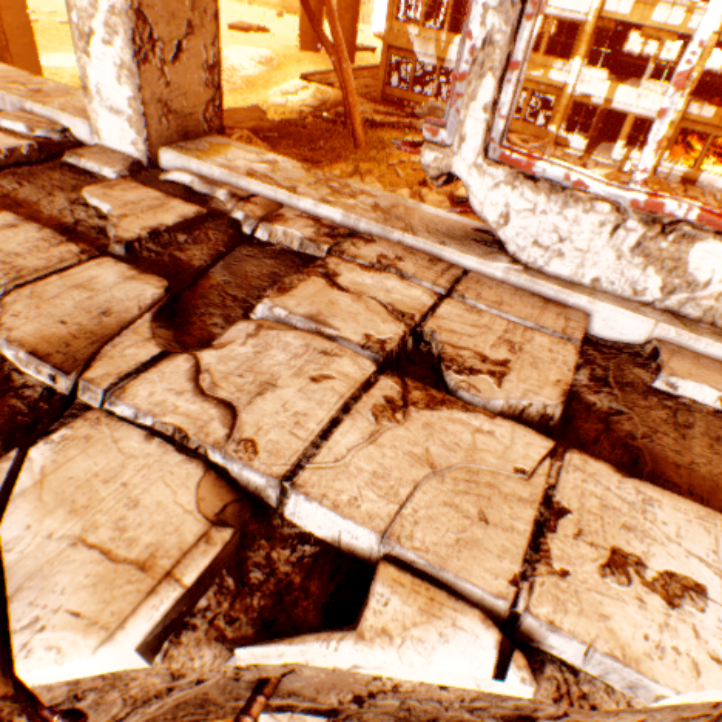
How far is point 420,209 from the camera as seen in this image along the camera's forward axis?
249cm

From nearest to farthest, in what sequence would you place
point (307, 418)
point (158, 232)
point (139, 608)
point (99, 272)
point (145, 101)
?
1. point (139, 608)
2. point (307, 418)
3. point (99, 272)
4. point (158, 232)
5. point (145, 101)

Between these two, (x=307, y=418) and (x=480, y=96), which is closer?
(x=307, y=418)

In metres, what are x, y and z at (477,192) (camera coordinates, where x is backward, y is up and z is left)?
(-2.09, 0.73, -0.51)

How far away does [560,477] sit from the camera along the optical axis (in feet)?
4.11

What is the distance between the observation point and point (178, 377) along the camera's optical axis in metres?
1.39

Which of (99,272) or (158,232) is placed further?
(158,232)

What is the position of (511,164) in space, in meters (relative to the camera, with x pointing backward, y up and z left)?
(-2.03, 0.83, -0.64)

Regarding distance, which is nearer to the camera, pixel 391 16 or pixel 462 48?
pixel 462 48

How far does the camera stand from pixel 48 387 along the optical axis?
139 cm

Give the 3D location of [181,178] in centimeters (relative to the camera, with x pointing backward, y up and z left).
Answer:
(-260, 94, 92)

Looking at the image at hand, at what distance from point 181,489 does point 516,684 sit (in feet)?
2.54

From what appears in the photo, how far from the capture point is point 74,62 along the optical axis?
80.2 feet

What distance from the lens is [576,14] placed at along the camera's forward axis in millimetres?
21571

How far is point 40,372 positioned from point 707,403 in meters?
2.13

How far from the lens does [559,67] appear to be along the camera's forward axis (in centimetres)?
2288

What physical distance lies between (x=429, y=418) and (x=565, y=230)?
1140mm

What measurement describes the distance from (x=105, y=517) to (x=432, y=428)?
78cm

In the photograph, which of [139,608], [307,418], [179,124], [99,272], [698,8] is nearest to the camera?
[139,608]

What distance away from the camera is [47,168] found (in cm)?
254

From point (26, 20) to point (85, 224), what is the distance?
71.6 ft

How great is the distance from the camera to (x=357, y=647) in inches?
35.6

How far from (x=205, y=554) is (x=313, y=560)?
245 millimetres
